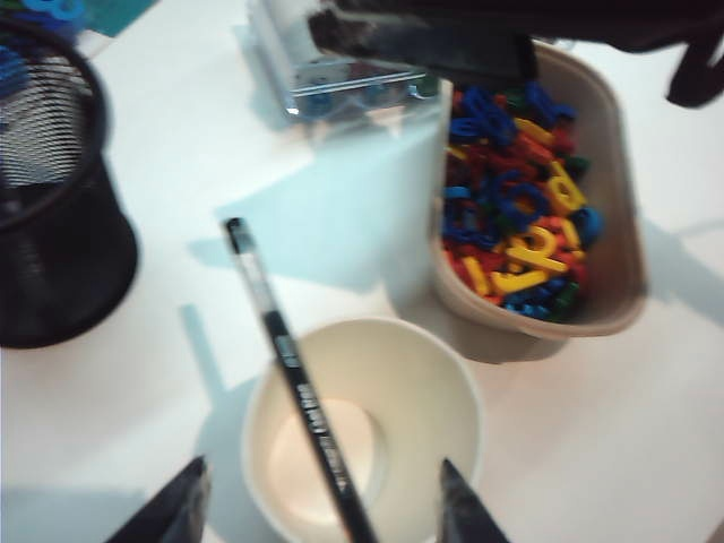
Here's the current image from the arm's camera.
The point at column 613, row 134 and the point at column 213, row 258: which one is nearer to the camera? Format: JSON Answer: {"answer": "point at column 213, row 258"}
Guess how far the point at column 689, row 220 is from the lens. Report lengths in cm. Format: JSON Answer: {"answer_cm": 34.8}
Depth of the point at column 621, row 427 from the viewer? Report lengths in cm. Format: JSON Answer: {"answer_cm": 26.9}
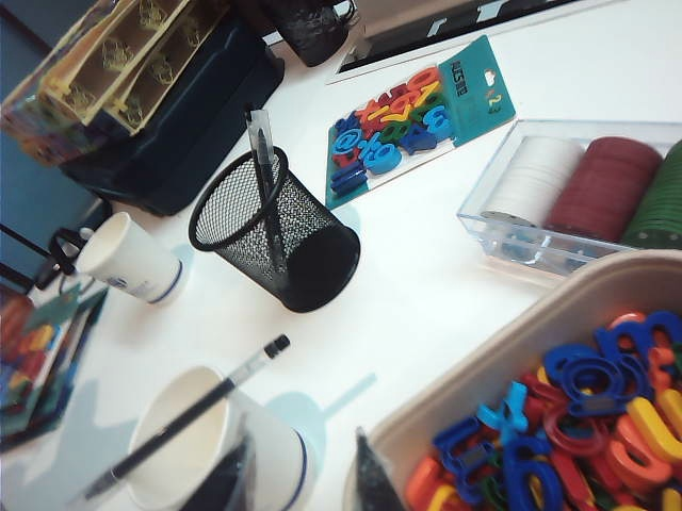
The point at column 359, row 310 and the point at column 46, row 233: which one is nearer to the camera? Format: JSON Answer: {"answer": "point at column 359, row 310"}
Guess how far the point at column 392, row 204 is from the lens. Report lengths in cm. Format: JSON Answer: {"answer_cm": 39.1}
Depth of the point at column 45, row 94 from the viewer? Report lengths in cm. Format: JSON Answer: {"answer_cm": 54.7}
